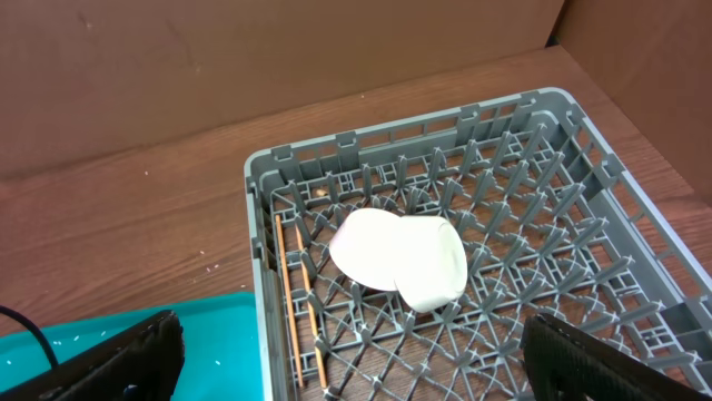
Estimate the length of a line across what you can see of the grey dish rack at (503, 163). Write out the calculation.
Actual size ≈ 49.3 cm
Edges: (252, 252), (680, 239)
Size in pixels = √((680 - 252)² + (252 - 239)²) = 428 px
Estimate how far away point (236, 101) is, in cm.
64.9
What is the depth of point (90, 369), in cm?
6.3
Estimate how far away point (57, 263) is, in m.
0.568
